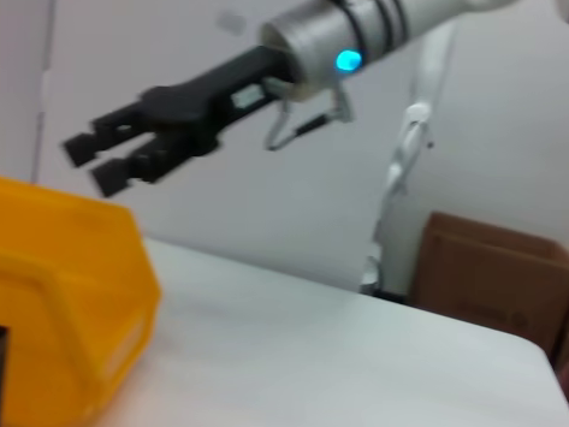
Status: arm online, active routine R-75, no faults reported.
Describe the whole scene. A silver and black robot arm with a two-fingered gripper and a glowing blue light reaches in from the top right above a white table. An orange-yellow bin is at the left, and a brown box is in the background at the right. A pale wall is behind the table, with a whitish cable or cord hanging down in front of it.
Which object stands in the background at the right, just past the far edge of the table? A brown box
How much further from the lens than point [437, 99] is point [412, 274] in cm? 74.9 centimetres
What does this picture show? A slightly blurry view of a robot arm with a black two-fingered gripper over a white table, with an orange-yellow bin on the left and a brown box at the back right.
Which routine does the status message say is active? R-75
